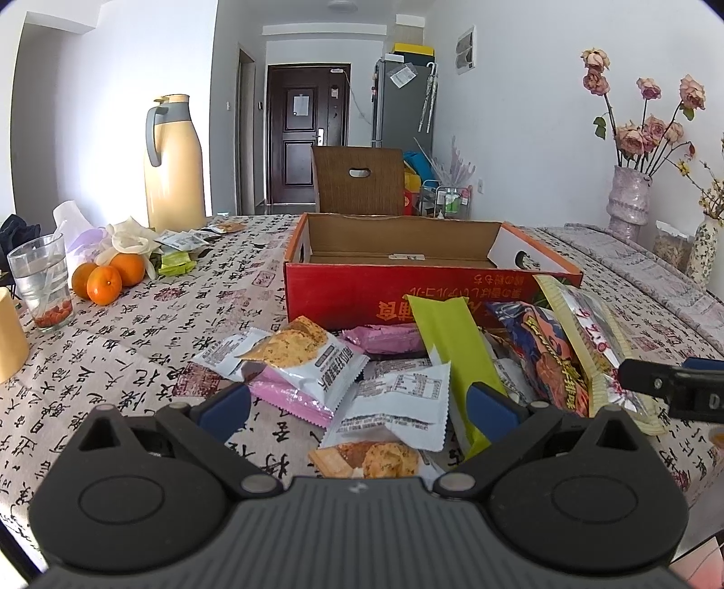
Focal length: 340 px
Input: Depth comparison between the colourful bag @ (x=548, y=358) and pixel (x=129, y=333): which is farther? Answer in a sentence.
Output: Looking at the colourful bag @ (x=548, y=358) and pixel (x=129, y=333), the one further back is pixel (x=129, y=333).
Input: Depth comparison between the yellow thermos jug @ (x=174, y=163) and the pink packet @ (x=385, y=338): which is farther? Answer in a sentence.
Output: Looking at the yellow thermos jug @ (x=174, y=163) and the pink packet @ (x=385, y=338), the one further back is the yellow thermos jug.
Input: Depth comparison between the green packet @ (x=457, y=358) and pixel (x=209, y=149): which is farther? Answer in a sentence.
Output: Looking at the green packet @ (x=457, y=358) and pixel (x=209, y=149), the one further back is pixel (x=209, y=149).
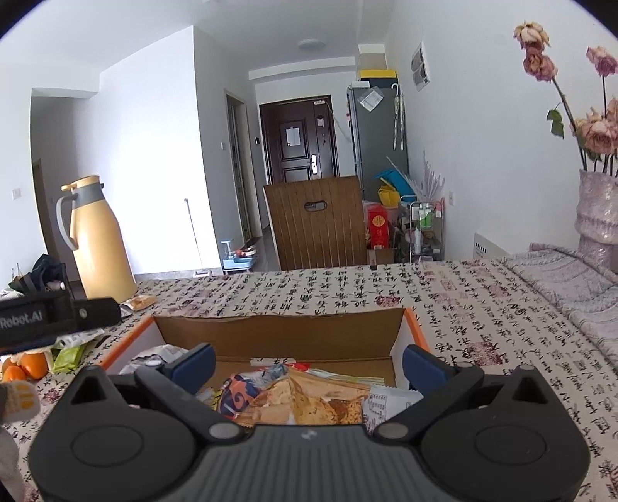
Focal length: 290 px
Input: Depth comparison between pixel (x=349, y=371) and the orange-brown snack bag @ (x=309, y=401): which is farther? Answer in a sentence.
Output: Looking at pixel (x=349, y=371) and the orange-brown snack bag @ (x=309, y=401), the one further back is pixel (x=349, y=371).
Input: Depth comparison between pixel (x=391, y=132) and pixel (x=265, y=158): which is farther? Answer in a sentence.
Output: Looking at pixel (x=391, y=132) and pixel (x=265, y=158), the one further back is pixel (x=265, y=158).
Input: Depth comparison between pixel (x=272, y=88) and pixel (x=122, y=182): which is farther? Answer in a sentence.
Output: Looking at pixel (x=272, y=88) and pixel (x=122, y=182), the one further back is pixel (x=272, y=88).
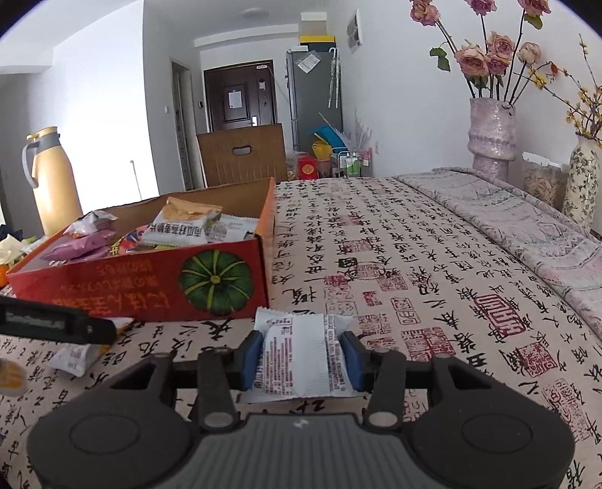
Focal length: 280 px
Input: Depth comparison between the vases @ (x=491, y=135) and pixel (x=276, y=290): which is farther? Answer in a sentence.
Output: Looking at the vases @ (x=491, y=135) and pixel (x=276, y=290), the one further back is the vases @ (x=491, y=135).
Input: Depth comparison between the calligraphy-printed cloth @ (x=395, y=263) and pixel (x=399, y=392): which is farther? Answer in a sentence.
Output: Looking at the calligraphy-printed cloth @ (x=395, y=263) and pixel (x=399, y=392), the one further back is the calligraphy-printed cloth @ (x=395, y=263).
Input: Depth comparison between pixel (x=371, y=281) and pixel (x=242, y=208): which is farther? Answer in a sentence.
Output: Looking at pixel (x=371, y=281) and pixel (x=242, y=208), the one further back is pixel (x=242, y=208).
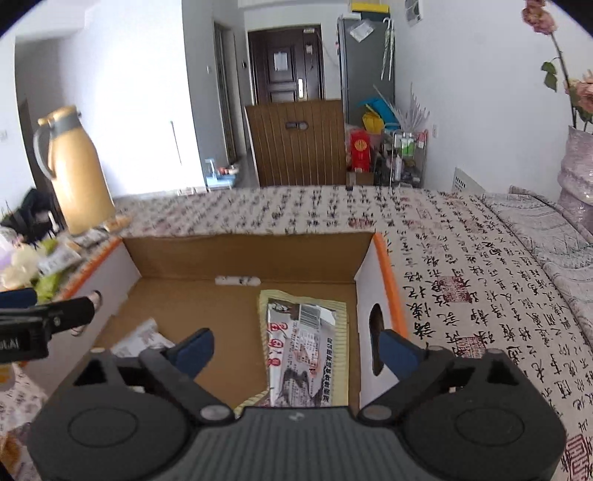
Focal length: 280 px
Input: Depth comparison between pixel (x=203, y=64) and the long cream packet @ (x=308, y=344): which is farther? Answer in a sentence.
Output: Looking at pixel (x=203, y=64) and the long cream packet @ (x=308, y=344), the one further back is pixel (x=203, y=64).
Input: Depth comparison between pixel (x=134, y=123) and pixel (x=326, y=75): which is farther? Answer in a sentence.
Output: Looking at pixel (x=134, y=123) and pixel (x=326, y=75), the one further back is pixel (x=326, y=75).
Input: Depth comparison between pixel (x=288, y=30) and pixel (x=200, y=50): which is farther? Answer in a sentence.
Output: Looking at pixel (x=288, y=30) and pixel (x=200, y=50), the one further back is pixel (x=288, y=30).
